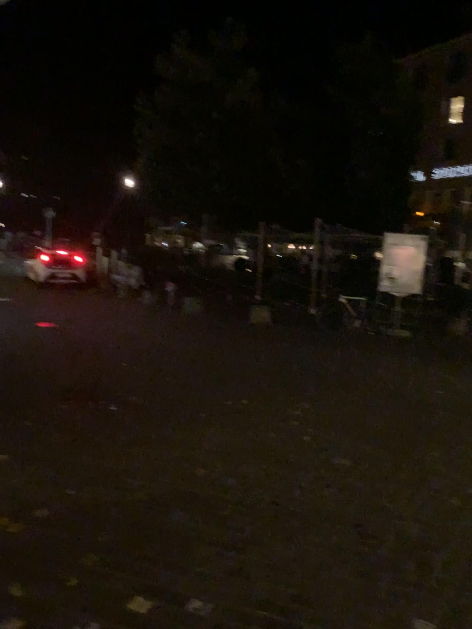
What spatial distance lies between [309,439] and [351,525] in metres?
1.52

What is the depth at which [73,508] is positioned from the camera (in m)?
3.23

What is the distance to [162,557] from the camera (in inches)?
108

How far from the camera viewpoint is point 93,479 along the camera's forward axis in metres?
3.67

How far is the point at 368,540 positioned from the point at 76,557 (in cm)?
162

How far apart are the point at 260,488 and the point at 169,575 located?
3.79 feet

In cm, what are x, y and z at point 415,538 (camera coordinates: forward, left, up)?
(307, -106, -135)

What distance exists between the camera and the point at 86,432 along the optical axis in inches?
182

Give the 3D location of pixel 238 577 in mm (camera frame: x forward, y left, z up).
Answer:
(2617, -17, -1347)

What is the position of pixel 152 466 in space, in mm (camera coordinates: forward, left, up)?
(3943, 621, -1198)

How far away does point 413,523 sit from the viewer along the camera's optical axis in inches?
128

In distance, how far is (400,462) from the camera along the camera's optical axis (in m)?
4.23

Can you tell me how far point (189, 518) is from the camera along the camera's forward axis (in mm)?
3174

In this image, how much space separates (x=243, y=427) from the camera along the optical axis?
196 inches

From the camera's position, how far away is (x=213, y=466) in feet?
13.1
